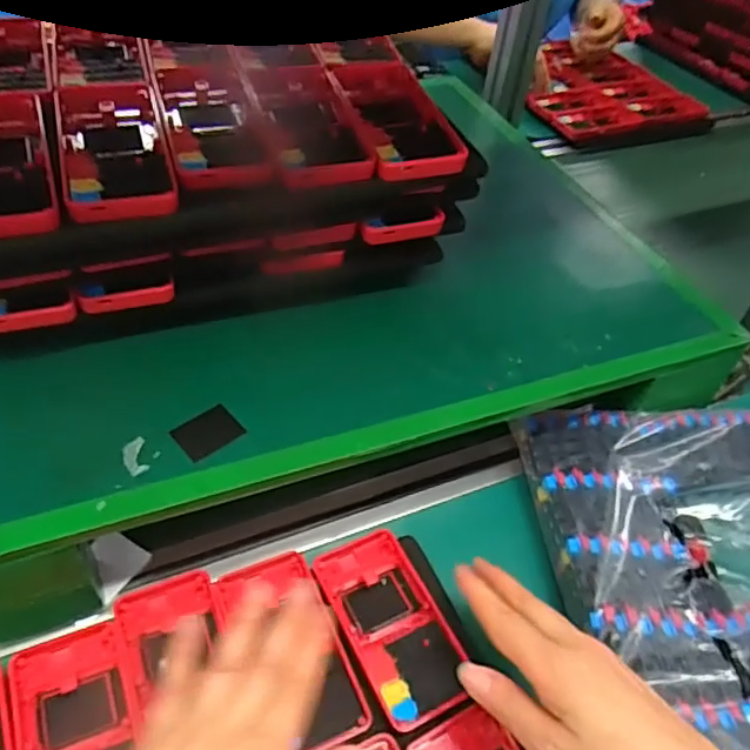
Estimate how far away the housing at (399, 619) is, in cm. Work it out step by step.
Edge pixels: (352, 541), (442, 714)
Actual span ≈ 12.6 cm
Apparent span = √((442 − 352)² + (714 − 541)²) = 195 px
Focal length ≈ 660 px
Depth = focal length × actual span / apparent span = 660 × 12.6 / 195 = 42.6 cm
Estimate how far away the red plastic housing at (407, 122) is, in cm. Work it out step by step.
Edge pixels: (373, 62), (431, 180)
Actual span ≈ 9.1 cm
Apparent span = √((431 − 373)² + (180 − 62)²) = 131 px
Depth = focal length × actual span / apparent span = 660 × 9.1 / 131 = 45.8 cm
